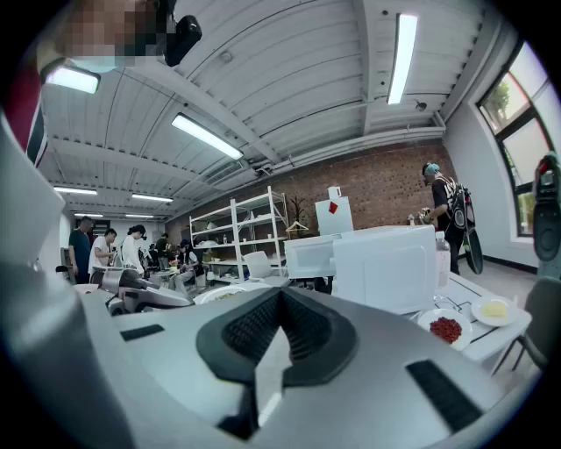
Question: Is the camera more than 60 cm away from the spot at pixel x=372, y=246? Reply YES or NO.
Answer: NO

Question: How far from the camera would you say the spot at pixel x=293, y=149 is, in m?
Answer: Its depth is about 2.397 m.

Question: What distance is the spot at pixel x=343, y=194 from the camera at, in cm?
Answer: Looks like 215.8 cm.

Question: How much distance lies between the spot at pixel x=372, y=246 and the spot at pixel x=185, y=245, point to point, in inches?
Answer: ~117.2 in

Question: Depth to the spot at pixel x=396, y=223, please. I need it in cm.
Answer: Close to 172.3 cm.

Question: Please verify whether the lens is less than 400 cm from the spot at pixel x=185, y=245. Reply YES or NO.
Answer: YES

